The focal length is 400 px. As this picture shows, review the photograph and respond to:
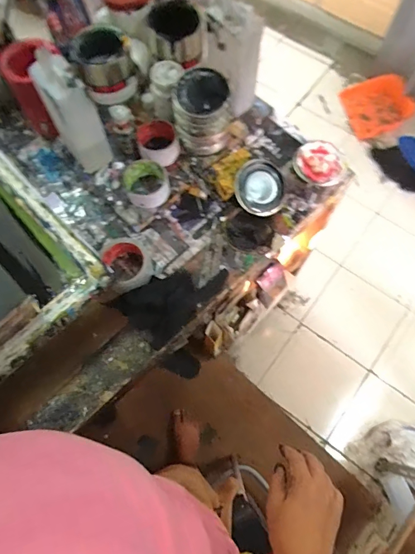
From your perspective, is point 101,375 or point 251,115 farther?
point 251,115

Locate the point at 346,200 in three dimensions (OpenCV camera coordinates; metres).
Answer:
(0.620, -0.342, 1.772)

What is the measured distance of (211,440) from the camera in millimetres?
1444

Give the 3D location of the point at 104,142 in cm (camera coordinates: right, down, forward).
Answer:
(-18.9, -24.7, 73.2)

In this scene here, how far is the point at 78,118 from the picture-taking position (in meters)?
0.672

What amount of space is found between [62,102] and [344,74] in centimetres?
206.7

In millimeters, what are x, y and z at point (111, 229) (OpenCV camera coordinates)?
(-188, -92, 778)

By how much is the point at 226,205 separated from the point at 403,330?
1.121 m

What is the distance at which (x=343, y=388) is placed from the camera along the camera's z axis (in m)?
1.487

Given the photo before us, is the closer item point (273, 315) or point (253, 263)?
point (253, 263)

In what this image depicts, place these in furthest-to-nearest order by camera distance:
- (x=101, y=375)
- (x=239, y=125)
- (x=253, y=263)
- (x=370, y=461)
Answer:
(x=370, y=461) → (x=239, y=125) → (x=253, y=263) → (x=101, y=375)

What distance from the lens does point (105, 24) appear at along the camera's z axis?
0.746 m

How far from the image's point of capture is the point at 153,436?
4.758ft

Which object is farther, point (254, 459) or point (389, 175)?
point (389, 175)

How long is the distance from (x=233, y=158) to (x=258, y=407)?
1.002 meters

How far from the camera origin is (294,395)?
1472mm

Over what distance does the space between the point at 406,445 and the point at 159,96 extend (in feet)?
4.321

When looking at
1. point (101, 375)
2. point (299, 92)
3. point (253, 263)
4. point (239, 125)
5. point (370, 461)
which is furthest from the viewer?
point (299, 92)

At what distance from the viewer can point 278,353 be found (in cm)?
152.0

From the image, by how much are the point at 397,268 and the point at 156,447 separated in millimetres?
1283

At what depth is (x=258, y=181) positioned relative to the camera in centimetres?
75.3

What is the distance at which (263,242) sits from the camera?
765mm

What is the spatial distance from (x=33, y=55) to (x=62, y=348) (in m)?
0.572
